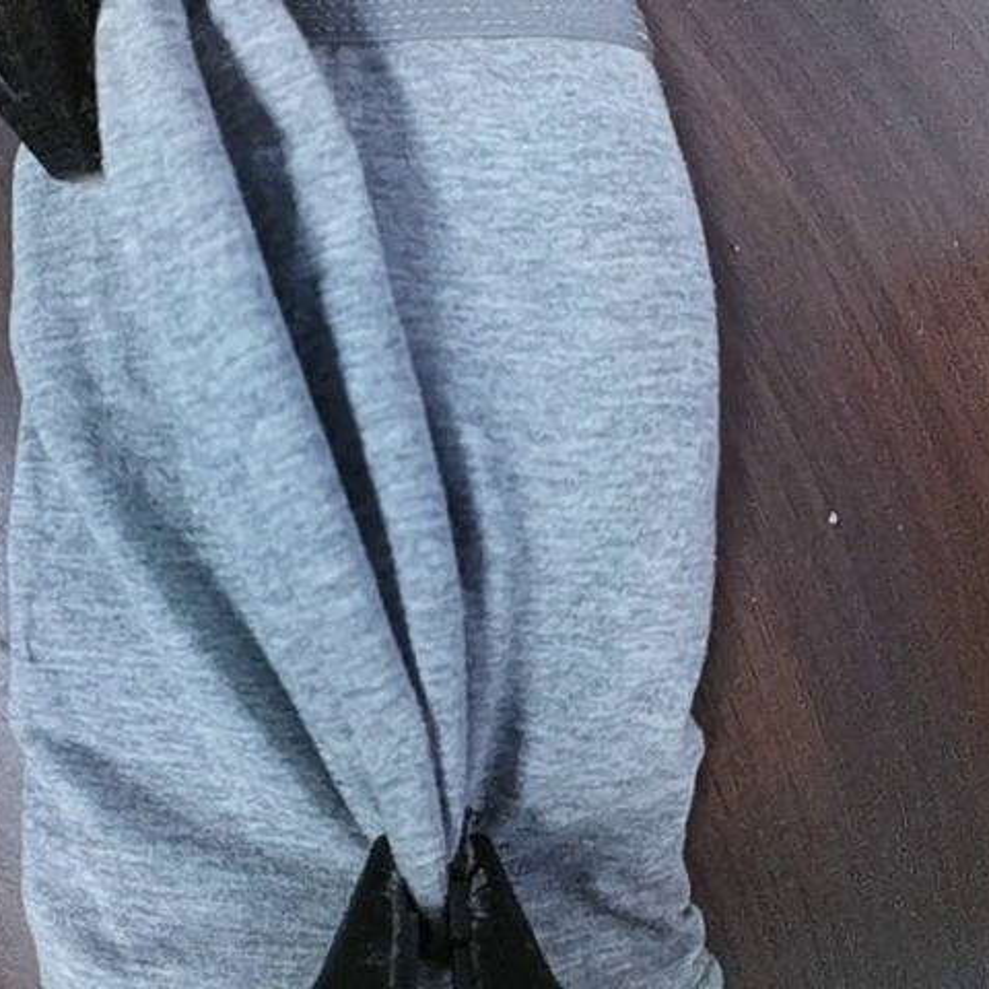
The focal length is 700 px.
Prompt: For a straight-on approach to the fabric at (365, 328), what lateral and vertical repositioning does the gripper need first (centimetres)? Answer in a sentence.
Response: Go 0.9 centimeters to the left and 7.0 centimeters up.

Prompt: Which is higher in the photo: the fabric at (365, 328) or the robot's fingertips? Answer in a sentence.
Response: In the photo, the fabric at (365, 328) appears higher than the robot's fingertips.

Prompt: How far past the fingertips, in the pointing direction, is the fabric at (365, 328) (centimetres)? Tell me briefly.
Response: 2.8 centimeters along the approach axis.

